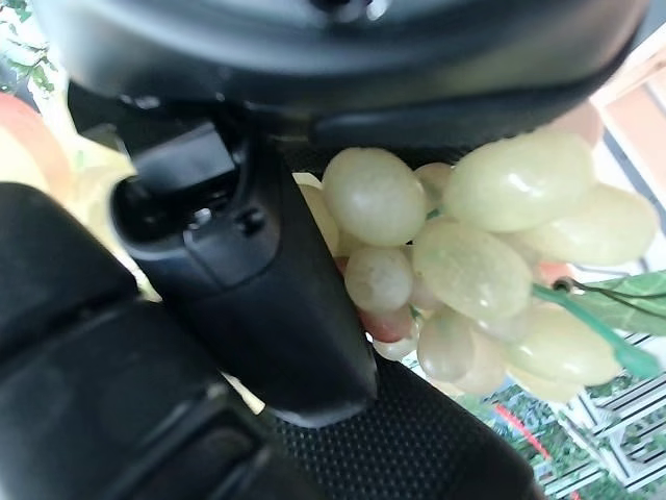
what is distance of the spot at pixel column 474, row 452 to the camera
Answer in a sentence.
In camera coordinates, the spot at pixel column 474, row 452 has a depth of 0.10 m.
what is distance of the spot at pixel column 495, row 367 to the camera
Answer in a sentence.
In camera coordinates, the spot at pixel column 495, row 367 has a depth of 0.09 m.
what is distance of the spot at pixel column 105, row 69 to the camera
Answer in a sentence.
In camera coordinates, the spot at pixel column 105, row 69 has a depth of 0.05 m.
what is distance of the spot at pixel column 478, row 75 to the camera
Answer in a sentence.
In camera coordinates, the spot at pixel column 478, row 75 has a depth of 0.05 m.
